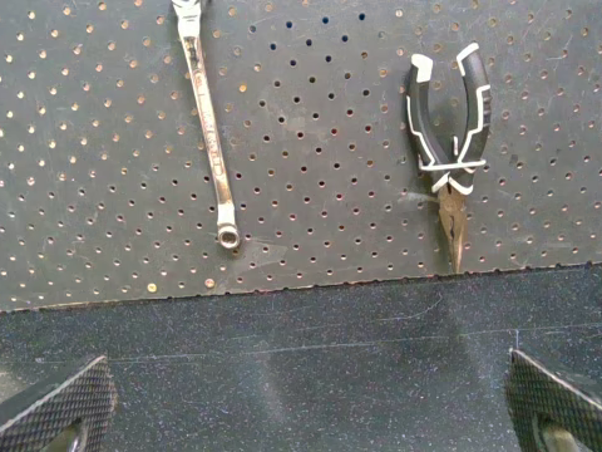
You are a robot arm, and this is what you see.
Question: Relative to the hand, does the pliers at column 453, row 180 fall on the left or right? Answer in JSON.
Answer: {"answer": "right"}

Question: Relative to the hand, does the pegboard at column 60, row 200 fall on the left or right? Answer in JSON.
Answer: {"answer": "left"}

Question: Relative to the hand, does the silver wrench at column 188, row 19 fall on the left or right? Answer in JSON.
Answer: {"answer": "left"}

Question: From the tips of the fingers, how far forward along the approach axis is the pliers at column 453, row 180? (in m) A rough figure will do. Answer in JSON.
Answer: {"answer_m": 0.21}

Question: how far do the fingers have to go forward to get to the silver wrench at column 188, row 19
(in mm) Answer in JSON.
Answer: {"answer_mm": 225}

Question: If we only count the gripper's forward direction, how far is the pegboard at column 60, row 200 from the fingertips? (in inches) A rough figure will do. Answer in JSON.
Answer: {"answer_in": 9}

